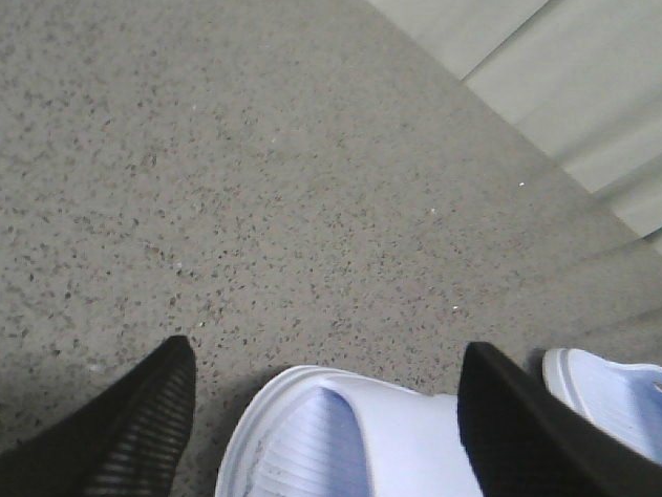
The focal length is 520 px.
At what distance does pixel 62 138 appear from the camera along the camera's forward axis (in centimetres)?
21.9

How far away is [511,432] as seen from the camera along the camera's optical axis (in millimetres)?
91

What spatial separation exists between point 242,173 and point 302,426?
13.6cm

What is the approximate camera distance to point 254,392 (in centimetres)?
22.5

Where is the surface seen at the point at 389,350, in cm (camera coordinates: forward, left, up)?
(29.1, -3.3, -5.7)

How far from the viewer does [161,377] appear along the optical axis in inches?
3.60

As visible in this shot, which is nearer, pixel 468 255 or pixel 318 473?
pixel 318 473

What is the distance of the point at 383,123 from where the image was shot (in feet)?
1.335

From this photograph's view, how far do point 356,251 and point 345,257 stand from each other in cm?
1.2

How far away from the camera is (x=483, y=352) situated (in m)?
0.108

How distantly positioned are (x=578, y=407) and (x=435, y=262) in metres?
0.128

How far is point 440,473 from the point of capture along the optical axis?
0.704 ft

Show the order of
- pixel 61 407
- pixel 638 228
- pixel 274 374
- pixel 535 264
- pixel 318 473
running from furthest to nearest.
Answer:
pixel 638 228, pixel 535 264, pixel 274 374, pixel 318 473, pixel 61 407

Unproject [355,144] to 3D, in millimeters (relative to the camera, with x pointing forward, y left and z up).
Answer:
(365, -17, 74)

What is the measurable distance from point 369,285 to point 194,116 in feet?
0.447

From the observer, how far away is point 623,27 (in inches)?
19.92

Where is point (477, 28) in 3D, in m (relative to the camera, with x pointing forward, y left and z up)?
(0.521, -0.149, 0.224)

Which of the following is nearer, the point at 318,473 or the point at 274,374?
the point at 318,473

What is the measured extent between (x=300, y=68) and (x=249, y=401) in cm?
24.0

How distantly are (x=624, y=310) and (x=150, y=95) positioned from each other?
1.713 feet

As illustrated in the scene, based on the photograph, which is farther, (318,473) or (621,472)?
(318,473)

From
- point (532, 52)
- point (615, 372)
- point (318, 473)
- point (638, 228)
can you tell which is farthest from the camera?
point (638, 228)

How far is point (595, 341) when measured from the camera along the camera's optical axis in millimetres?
474
